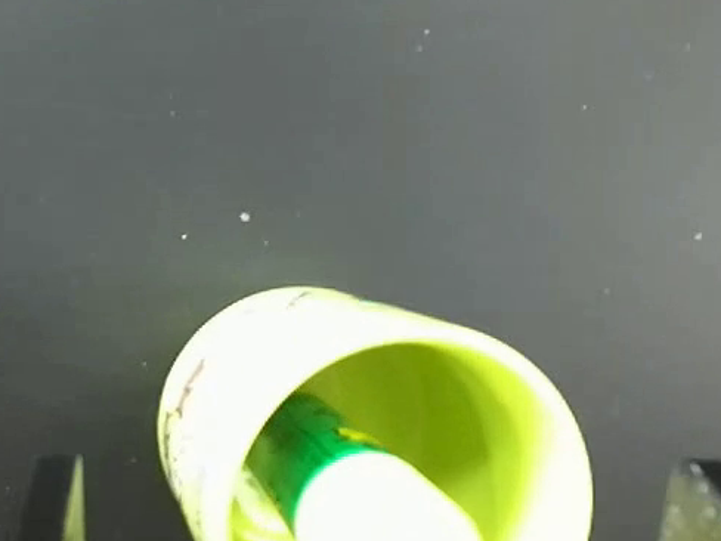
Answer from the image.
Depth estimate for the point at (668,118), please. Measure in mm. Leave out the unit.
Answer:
358
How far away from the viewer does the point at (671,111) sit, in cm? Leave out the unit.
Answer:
35.8
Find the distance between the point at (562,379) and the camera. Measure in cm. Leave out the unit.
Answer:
35.6
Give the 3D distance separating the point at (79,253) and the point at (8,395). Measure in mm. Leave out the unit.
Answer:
46
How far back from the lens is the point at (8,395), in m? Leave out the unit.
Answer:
0.301
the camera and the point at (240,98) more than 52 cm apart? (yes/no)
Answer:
No
